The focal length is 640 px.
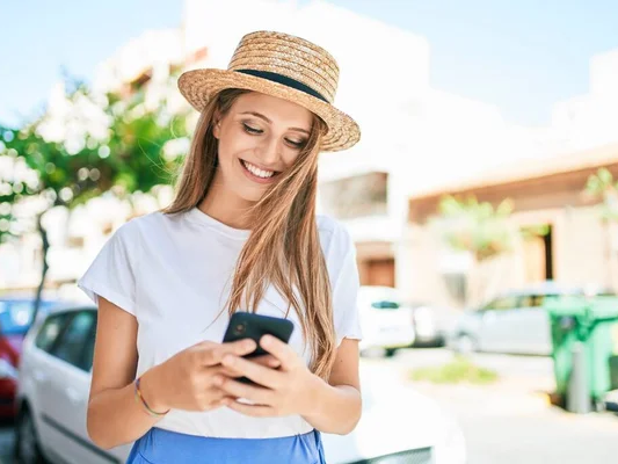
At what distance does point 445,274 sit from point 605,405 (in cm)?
1560

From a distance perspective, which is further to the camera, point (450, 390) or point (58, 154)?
point (450, 390)

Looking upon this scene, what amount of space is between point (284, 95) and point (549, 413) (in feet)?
22.1

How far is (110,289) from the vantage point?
1493 millimetres

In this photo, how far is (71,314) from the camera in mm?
5092

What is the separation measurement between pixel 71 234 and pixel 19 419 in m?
34.5

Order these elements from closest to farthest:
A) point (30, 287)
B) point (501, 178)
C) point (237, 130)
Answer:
point (237, 130) → point (501, 178) → point (30, 287)

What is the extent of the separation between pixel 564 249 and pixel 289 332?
63.7ft

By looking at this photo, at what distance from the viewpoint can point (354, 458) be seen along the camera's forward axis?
272cm

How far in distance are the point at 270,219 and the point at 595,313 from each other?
21.7 ft

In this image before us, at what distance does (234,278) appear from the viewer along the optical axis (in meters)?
1.52

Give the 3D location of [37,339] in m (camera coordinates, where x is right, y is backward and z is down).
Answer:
(-2.28, -5.44, 0.90)

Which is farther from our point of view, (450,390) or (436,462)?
(450,390)

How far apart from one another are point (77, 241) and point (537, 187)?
29022 mm

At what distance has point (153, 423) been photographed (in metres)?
1.37

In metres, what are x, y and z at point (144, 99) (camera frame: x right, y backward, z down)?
(-2.23, -8.74, -1.80)

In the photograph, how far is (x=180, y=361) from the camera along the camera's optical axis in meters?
1.17

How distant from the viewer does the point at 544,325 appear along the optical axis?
44.8 feet

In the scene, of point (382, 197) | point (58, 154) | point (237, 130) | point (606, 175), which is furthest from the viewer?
point (382, 197)

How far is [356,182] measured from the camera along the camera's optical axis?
2611 centimetres

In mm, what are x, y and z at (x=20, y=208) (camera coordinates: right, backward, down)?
(-3492, -7827, -288)

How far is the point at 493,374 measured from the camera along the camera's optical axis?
365 inches

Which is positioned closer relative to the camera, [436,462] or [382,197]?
[436,462]
